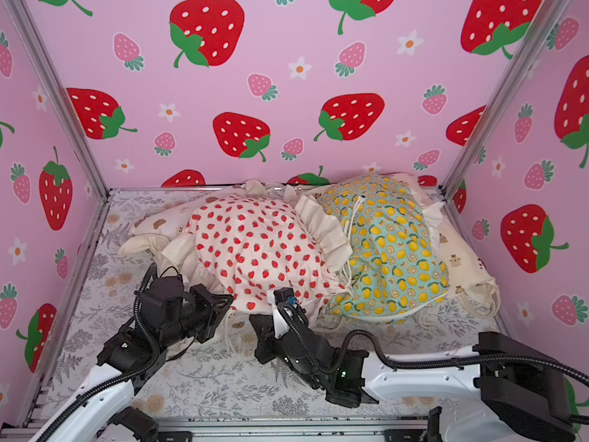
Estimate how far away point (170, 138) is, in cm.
113.3
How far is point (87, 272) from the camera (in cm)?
104.6
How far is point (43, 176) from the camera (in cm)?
92.8
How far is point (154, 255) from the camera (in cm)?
102.7
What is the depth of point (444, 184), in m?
1.27
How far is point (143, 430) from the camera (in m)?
0.65
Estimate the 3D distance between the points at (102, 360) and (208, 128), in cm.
75.8
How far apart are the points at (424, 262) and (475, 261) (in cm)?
23.6
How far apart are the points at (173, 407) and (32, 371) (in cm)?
37.8
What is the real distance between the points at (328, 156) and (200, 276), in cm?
61.0
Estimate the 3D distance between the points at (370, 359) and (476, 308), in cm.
54.4
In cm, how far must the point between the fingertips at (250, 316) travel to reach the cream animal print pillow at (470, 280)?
58.5
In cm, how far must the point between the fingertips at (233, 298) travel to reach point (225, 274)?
5.8
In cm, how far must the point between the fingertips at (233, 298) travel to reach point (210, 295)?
6.0
